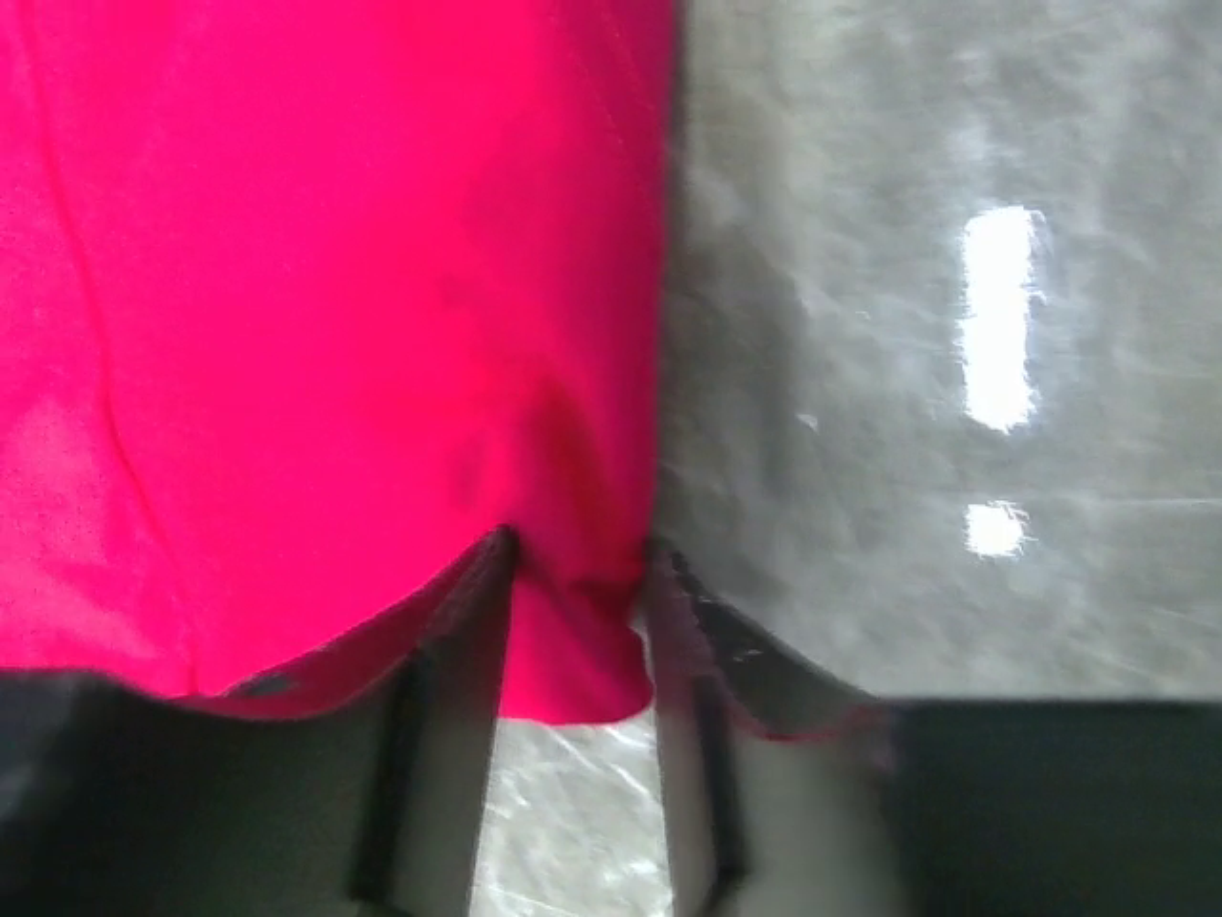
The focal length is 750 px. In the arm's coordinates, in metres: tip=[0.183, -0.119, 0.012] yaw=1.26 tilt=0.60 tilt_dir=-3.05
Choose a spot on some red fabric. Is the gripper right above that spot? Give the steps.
Red fabric: pixel (333, 249)
Going straight down, the gripper lands at: (578, 551)
Gap right in the image ≈ -0.049 m
Gap up in the image ≈ 0.057 m
Image right, in the arm's axes = (cos(yaw), sin(yaw)) = (cos(1.26), sin(1.26)) = (0.306, 0.952)
Image up, in the arm's axes = (-sin(yaw), cos(yaw)) = (-0.952, 0.306)
Move = gap right * image right + gap up * image up = -0.049 * (0.306, 0.952) + 0.057 * (-0.952, 0.306) = (-0.069, -0.029) m
Goal = tip + move = (0.183, -0.119) + (-0.069, -0.029) = (0.114, -0.148) m
Distance to move = sqrt((-0.069)^2 + (-0.029)^2) = 0.075 m
Lined up (within 0.02 m)? 0.075 >= 0.02, so no
